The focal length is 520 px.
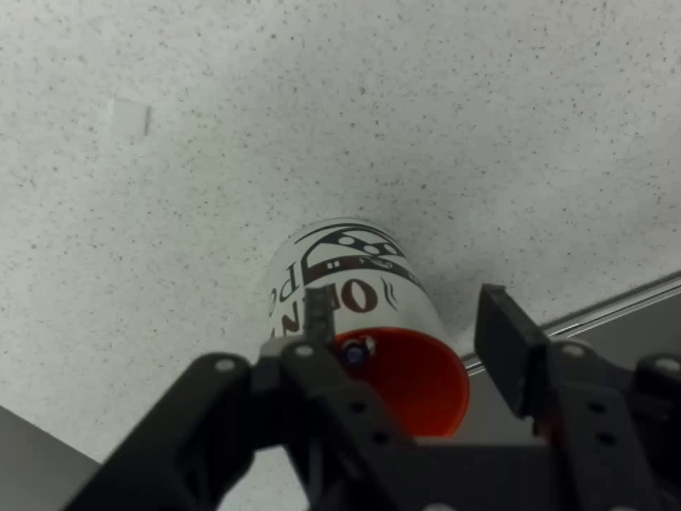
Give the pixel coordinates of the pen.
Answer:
(355, 353)

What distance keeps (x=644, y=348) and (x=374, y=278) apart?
0.21 metres

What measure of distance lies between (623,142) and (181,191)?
0.758ft

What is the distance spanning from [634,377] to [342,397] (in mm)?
72

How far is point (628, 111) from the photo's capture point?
27.4cm

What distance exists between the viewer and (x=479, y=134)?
0.27 m

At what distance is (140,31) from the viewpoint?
22.4 centimetres

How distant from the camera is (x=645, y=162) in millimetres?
290

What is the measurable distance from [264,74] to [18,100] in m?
0.11

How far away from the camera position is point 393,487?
0.248ft

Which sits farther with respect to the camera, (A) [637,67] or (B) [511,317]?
(A) [637,67]

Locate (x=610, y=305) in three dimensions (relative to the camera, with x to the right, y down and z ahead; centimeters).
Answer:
(16.3, 3.0, 32.8)

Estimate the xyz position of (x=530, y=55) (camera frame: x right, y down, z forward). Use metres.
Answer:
(0.090, -0.095, 0.253)

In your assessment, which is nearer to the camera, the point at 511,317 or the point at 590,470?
the point at 590,470

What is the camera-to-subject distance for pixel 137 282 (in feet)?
0.94

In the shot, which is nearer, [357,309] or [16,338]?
[357,309]

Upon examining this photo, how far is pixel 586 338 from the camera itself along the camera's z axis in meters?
0.33

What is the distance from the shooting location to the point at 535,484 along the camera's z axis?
88 mm
